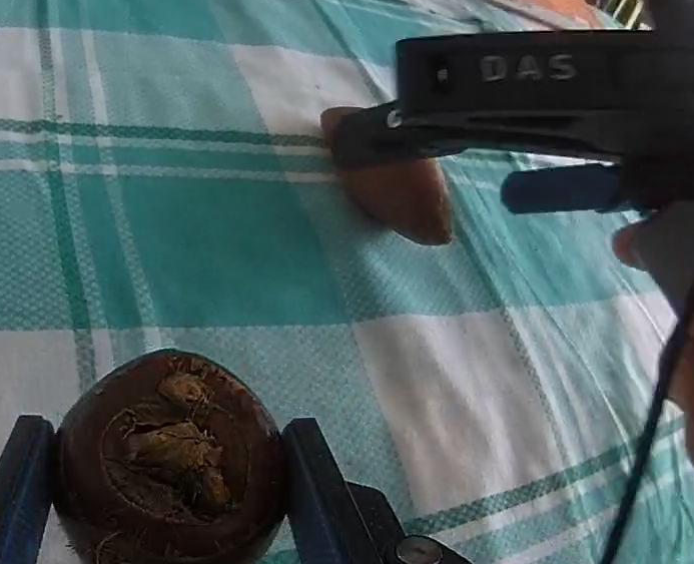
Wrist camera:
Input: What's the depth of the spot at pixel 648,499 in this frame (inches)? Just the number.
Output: 9.9
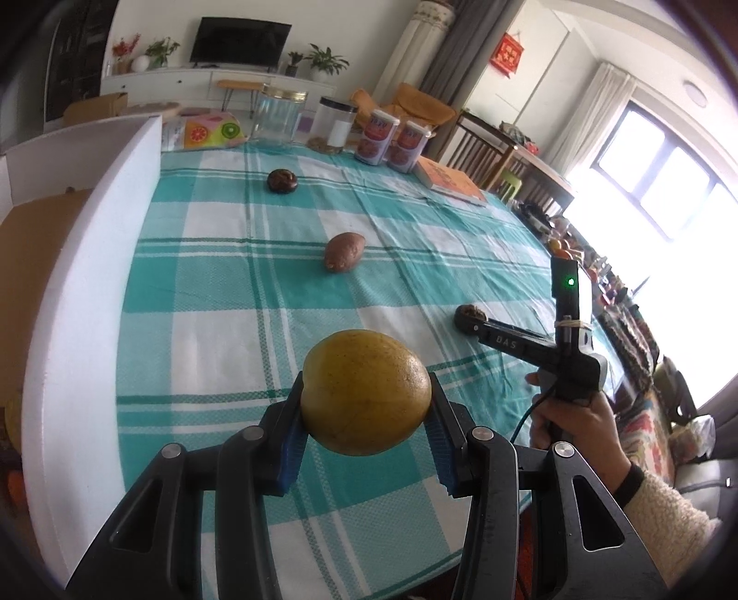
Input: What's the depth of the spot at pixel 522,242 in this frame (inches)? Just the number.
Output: 26.0
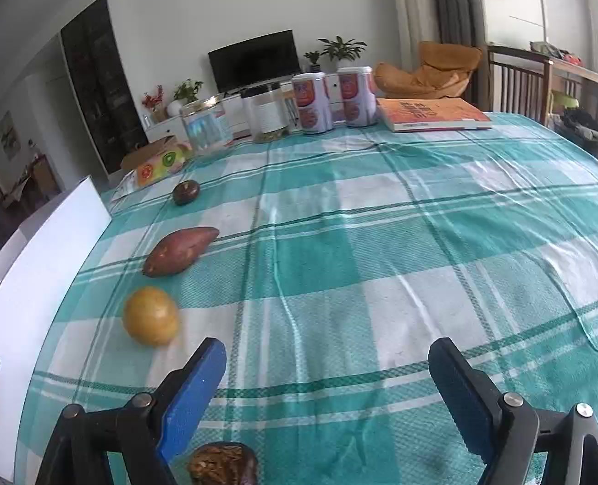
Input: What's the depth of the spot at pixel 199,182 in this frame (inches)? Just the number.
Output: 18.2
